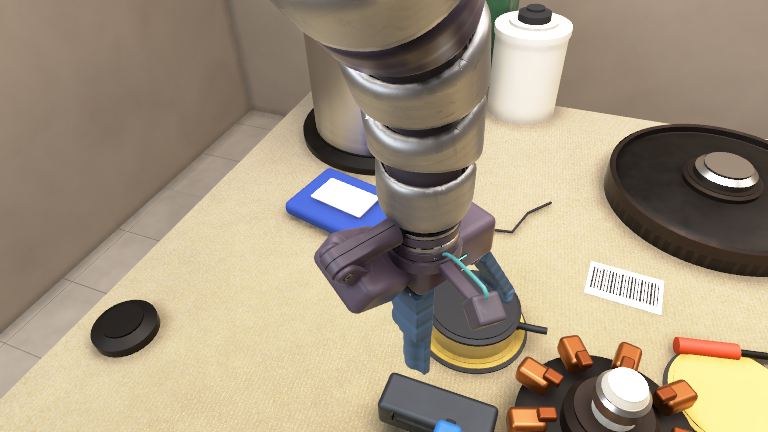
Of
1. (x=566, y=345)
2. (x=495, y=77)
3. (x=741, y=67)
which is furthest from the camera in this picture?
(x=741, y=67)

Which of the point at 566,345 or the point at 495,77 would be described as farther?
the point at 495,77

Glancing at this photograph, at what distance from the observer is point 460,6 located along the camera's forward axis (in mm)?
216

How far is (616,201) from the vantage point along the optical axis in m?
1.091

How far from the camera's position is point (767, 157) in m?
1.148

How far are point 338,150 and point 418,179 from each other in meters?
0.896

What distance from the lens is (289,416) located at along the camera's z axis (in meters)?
0.787

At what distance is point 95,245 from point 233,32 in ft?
4.103

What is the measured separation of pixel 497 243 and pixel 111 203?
69.94 inches

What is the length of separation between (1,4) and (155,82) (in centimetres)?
67.9

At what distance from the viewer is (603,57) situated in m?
2.056

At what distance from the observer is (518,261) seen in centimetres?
100.8

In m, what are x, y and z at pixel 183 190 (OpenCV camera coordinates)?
(-0.935, -0.119, 2.424)

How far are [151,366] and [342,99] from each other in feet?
2.154

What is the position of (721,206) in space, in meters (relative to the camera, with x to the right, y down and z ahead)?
(0.670, -0.019, 1.031)

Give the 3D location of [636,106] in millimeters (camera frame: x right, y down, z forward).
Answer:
(1034, -449, 2129)

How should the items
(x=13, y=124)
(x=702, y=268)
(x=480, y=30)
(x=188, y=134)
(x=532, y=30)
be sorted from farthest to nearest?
(x=188, y=134), (x=13, y=124), (x=532, y=30), (x=702, y=268), (x=480, y=30)

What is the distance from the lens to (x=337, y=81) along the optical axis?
1131 millimetres

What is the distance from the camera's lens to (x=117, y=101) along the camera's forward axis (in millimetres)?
2086

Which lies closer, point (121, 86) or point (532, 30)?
point (532, 30)

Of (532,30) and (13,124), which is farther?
(13,124)

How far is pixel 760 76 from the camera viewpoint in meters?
1.892

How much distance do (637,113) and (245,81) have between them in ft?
6.418
